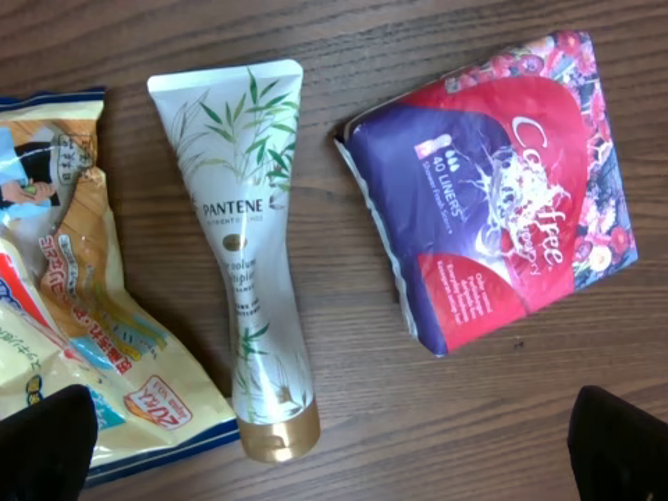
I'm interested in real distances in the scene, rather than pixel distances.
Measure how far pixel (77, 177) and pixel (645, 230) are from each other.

My estimate is 34.1 centimetres.

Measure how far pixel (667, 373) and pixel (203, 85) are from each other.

My estimate is 37.4 centimetres.

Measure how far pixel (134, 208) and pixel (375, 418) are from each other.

My estimate is 20.7 centimetres.

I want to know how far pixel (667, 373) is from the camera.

Estimated at 33.7 centimetres.

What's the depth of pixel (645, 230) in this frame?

About 30.2 centimetres from the camera.

